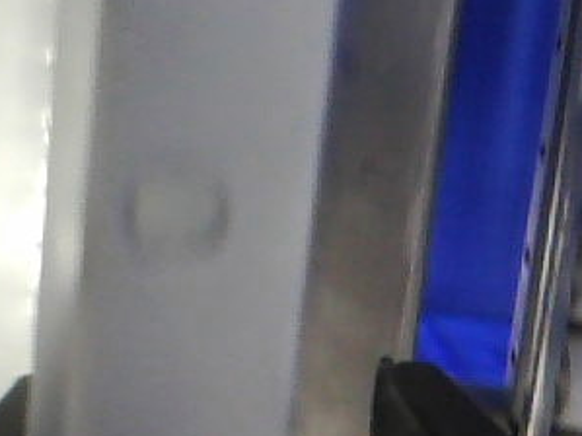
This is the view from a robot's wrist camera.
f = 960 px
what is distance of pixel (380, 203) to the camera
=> Approximately 26.8 cm.
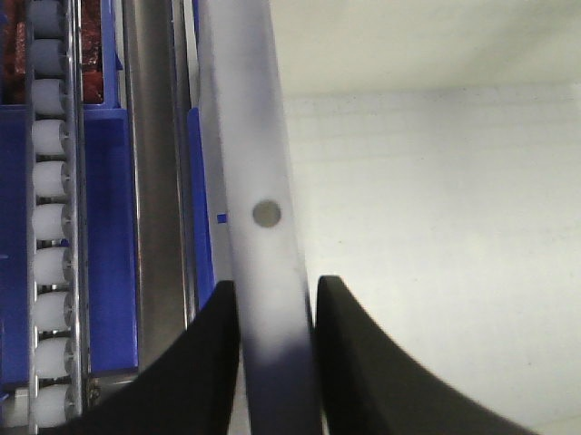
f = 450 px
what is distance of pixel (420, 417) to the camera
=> Approximately 6.3 cm.
